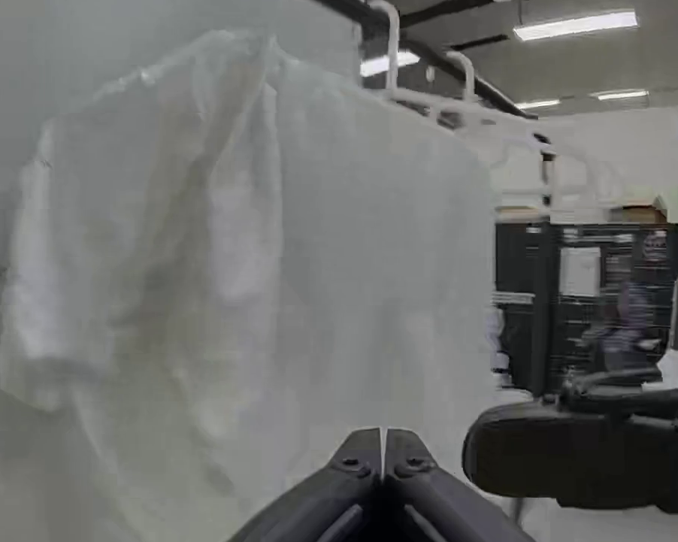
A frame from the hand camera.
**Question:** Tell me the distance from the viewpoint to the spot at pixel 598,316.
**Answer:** 7.3 ft from the camera.

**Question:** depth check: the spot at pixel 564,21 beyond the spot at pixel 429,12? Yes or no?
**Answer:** no

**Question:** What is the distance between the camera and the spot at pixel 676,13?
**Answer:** About 9.1 ft.

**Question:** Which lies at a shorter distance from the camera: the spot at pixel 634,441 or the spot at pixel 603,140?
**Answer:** The spot at pixel 634,441, by the look of it.

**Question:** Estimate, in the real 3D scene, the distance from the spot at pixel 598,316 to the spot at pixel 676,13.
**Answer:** Somewhere around 11.0 ft.

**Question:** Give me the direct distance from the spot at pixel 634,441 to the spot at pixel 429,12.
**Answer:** ~17.5 ft

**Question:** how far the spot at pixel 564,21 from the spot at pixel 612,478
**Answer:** I get 15.6 ft.

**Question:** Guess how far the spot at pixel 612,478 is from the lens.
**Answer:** The spot at pixel 612,478 sits about 0.4 ft away.

